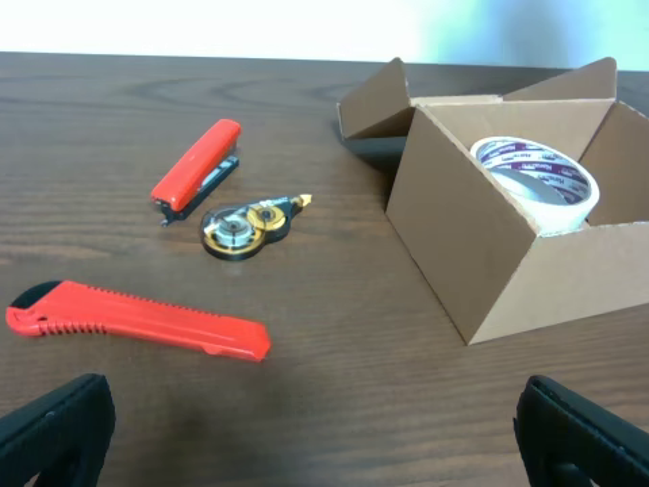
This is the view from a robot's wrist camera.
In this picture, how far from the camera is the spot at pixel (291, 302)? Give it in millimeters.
The range from the camera to the spot at pixel (291, 302) is 290 mm.
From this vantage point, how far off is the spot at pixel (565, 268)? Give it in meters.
The spot at pixel (565, 268) lies at roughly 0.251 m from the camera.
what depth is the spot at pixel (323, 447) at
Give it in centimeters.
The estimated depth of the spot at pixel (323, 447) from the camera is 22.5 cm.
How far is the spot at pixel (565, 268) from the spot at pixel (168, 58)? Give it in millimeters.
The real-world distance between the spot at pixel (565, 268) and the spot at pixel (168, 58) is approximately 503 mm.
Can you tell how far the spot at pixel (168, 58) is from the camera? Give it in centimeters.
The spot at pixel (168, 58) lies at roughly 54.0 cm from the camera.
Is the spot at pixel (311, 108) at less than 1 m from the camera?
Yep.
